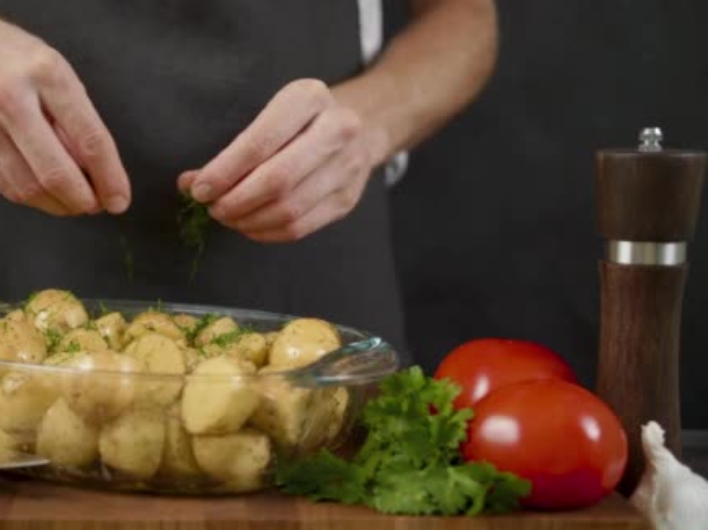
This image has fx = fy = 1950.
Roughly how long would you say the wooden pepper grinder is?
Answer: 203 mm
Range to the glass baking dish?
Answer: 1015 mm
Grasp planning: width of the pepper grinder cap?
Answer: 58 mm
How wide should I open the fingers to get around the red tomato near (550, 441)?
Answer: 84 mm
